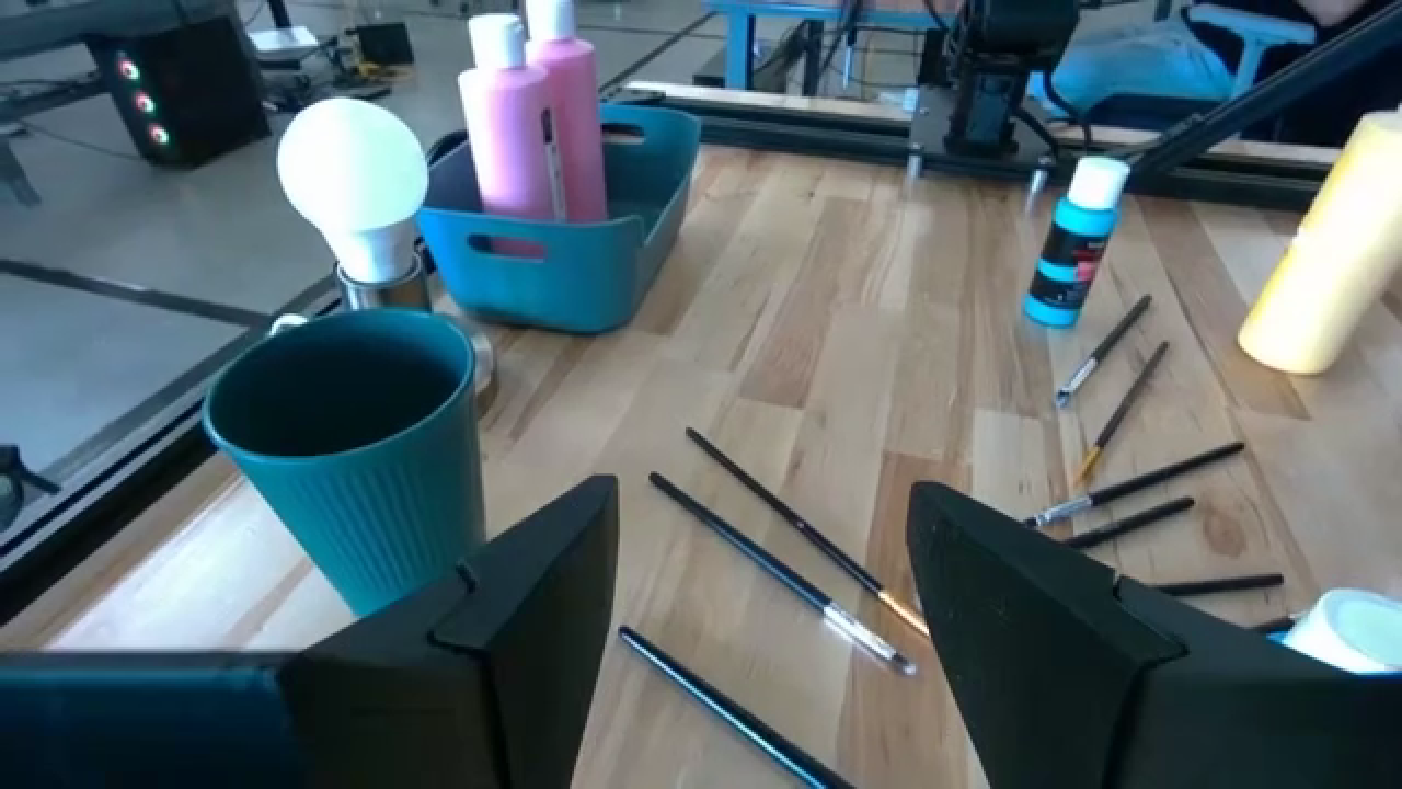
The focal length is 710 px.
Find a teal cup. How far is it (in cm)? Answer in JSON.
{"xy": [338, 406], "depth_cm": 26.5}
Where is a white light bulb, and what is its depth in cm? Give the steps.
Location: (353, 167)
Endpoints: (314, 223), (418, 142)
Span in the image = sqrt((418 - 314)^2 + (223 - 142)^2) = 132 px
Actual span: about 5.5 cm
Distance = focal length * actual span / span in the image = 710 * 5.5 / 132 = 29.6 cm
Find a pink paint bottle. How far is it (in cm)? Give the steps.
Location: (504, 88)
Endpoints: (467, 128), (550, 112)
Span in the image = sqrt((550 - 467)^2 + (128 - 112)^2) = 85 px
Actual span: about 4.6 cm
Distance = focal length * actual span / span in the image = 710 * 4.6 / 85 = 38.4 cm
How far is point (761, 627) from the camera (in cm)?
27.7
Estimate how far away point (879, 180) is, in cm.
63.2
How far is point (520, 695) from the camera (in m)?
0.07
